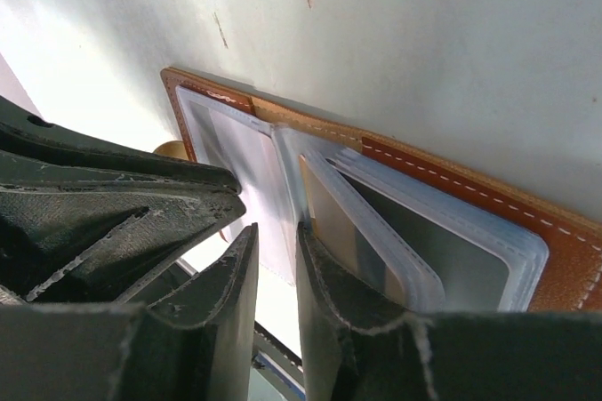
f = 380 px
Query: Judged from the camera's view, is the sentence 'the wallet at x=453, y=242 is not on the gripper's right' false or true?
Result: false
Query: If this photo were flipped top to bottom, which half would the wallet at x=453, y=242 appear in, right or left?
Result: right
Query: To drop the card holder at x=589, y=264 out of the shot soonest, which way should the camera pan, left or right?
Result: left
